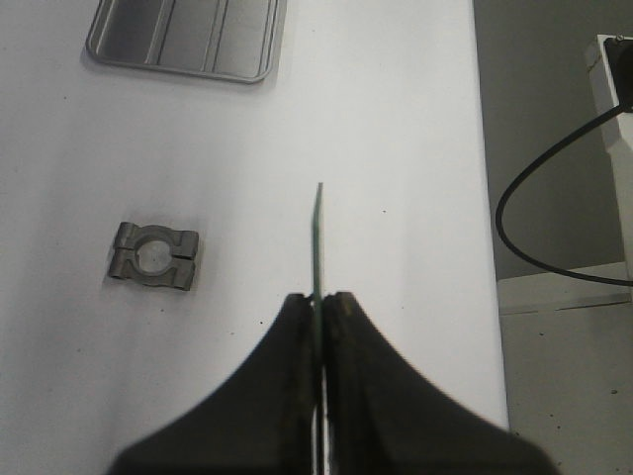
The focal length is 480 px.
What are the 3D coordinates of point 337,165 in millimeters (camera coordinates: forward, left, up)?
(373, -16, 38)

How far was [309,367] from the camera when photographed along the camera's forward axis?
0.098 meters

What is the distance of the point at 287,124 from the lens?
38.3 cm

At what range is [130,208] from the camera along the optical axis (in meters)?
0.341

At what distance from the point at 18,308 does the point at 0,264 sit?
3.3cm

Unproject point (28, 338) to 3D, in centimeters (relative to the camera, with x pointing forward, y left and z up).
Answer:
(30.1, 17.8, -7.6)

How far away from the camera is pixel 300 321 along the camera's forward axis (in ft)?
0.352

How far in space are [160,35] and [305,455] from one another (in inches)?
15.51

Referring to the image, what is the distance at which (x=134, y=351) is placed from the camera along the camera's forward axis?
1.000 ft

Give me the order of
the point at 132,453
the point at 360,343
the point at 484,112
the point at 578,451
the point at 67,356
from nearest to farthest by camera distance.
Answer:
the point at 132,453 < the point at 360,343 < the point at 67,356 < the point at 484,112 < the point at 578,451

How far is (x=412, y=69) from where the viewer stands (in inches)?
16.41

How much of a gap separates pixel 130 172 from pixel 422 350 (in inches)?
9.45

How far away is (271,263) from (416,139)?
15.6 centimetres

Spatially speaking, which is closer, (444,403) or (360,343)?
(444,403)

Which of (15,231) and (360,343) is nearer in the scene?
(360,343)

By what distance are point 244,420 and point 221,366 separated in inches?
10.06

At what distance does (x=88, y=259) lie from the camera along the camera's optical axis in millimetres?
324

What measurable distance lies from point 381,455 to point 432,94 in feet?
1.255

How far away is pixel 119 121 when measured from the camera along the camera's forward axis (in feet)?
1.205

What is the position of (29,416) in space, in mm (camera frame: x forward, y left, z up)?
(285, 168, -117)

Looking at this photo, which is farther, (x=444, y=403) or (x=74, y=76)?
(x=74, y=76)

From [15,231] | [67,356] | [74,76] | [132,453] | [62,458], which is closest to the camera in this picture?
[132,453]

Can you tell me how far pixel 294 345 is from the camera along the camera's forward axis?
9.4 centimetres
